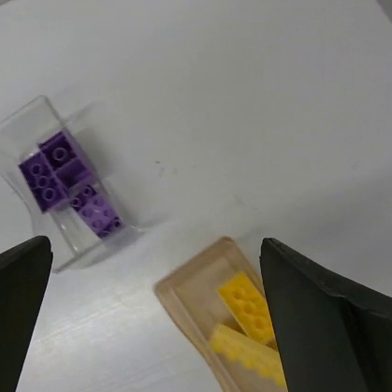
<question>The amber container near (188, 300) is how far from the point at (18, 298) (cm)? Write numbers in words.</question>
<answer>twenty-seven centimetres</answer>
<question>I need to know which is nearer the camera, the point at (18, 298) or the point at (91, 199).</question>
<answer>the point at (18, 298)</answer>
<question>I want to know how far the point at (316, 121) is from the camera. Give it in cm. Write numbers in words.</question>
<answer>thirty-nine centimetres</answer>
